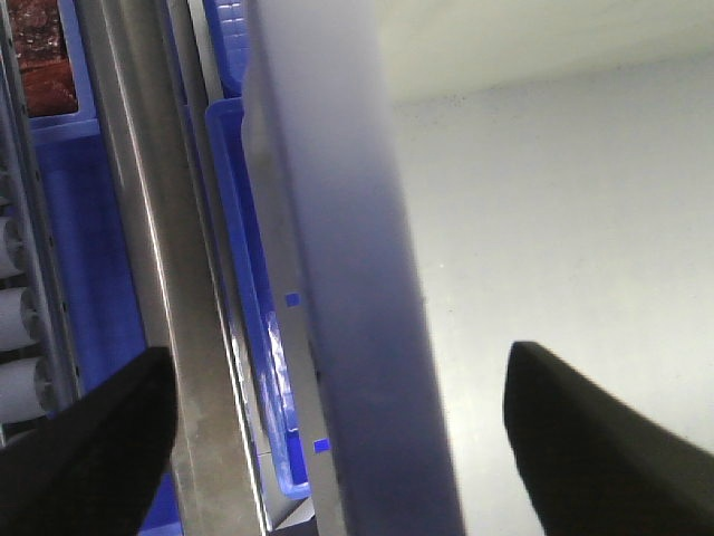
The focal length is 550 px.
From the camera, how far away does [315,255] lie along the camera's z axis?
0.078 meters

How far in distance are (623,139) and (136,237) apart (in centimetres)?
26.6

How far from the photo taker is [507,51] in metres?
0.238

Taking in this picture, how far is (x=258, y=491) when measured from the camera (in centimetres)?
26.3

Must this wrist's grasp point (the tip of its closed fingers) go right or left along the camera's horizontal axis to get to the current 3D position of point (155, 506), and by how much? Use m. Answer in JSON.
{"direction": "left", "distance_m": 0.033}

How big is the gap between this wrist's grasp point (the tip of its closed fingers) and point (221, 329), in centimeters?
15.3

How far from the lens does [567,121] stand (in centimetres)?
30.8

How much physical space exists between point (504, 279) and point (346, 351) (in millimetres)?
238

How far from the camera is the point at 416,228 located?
29.2 centimetres

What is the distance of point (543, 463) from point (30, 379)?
262 mm

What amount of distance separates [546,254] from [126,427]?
26.3 cm

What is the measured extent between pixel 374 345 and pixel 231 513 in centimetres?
21.7

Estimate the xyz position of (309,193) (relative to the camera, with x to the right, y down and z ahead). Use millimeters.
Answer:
(-5, -7, 79)

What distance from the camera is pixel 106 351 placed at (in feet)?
2.402

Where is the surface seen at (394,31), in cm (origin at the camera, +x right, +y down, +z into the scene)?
(1.5, -6.4, 16.6)

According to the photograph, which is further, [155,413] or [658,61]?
[658,61]

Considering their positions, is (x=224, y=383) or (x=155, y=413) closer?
(x=155, y=413)

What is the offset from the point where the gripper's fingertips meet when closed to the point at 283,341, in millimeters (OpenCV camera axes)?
(-29, 17, 149)

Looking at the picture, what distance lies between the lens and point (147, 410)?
0.302ft

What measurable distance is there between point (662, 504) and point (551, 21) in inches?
7.49

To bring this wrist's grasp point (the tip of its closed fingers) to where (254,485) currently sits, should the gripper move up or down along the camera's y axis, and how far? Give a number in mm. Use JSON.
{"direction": "down", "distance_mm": 83}

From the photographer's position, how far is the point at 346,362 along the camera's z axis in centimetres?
7.8

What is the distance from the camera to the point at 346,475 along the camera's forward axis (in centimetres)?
7.7

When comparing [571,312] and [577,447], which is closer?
[577,447]

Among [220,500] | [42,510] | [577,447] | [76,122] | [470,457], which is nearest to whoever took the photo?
[42,510]

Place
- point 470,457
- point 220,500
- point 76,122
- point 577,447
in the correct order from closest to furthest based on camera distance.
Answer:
point 577,447
point 220,500
point 470,457
point 76,122

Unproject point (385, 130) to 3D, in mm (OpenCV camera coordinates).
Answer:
(6, -17, 81)
